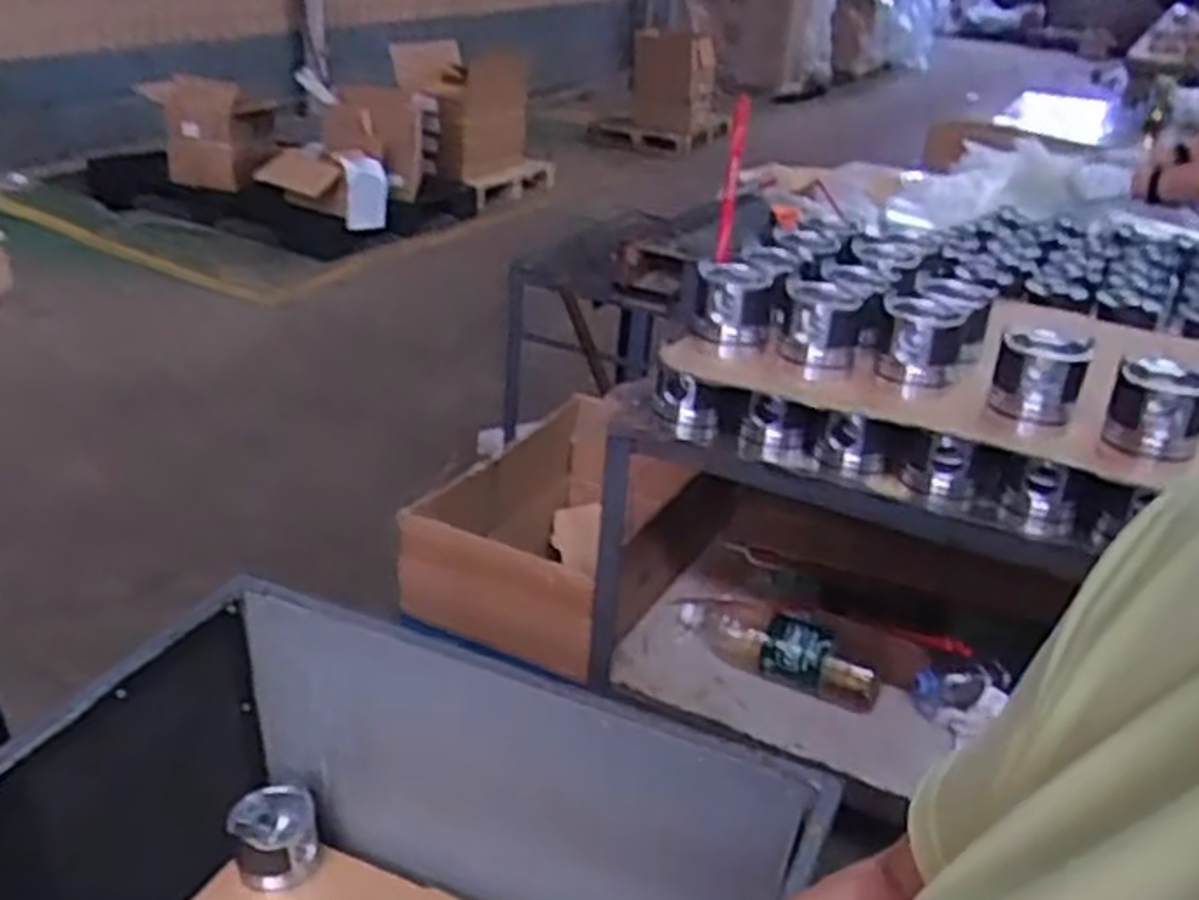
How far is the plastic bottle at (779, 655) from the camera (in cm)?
165.2
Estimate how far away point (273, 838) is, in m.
1.26
